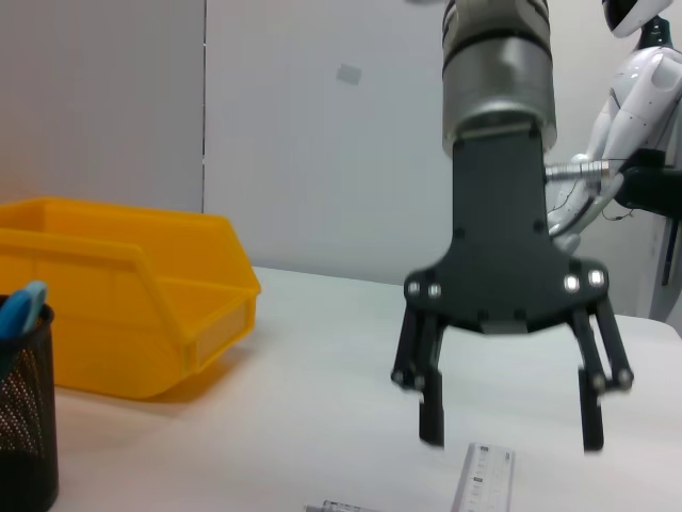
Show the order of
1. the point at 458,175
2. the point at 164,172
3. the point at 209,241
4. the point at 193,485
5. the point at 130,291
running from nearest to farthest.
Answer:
the point at 458,175 < the point at 193,485 < the point at 130,291 < the point at 209,241 < the point at 164,172

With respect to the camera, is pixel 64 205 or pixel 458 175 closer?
pixel 458 175

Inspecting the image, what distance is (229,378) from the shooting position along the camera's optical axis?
1.740 ft

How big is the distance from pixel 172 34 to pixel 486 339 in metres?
0.513

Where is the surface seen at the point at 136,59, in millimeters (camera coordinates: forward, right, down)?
(722, -217, -221)

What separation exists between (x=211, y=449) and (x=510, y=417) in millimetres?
223

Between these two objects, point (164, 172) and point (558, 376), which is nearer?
point (558, 376)

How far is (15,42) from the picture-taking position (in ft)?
1.804

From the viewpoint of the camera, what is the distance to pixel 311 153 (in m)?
0.861

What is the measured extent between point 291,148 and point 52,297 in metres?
0.459

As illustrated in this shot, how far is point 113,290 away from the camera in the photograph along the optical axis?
17.74 inches

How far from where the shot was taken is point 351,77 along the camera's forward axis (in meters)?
0.832

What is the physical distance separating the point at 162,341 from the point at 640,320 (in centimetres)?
55.0

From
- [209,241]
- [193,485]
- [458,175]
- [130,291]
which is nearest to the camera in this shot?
[458,175]

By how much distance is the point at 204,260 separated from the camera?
0.566 meters

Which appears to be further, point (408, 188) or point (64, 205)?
point (408, 188)

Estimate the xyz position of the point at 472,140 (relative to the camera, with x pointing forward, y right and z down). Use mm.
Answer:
(305, 65, -56)

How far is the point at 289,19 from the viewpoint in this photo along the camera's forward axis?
836 millimetres

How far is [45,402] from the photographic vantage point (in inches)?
13.26

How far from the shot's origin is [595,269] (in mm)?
279

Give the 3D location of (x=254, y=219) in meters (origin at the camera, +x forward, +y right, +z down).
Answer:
(0.897, -0.111, -0.055)

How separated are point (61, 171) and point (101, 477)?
340 millimetres

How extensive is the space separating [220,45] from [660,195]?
4.641ft
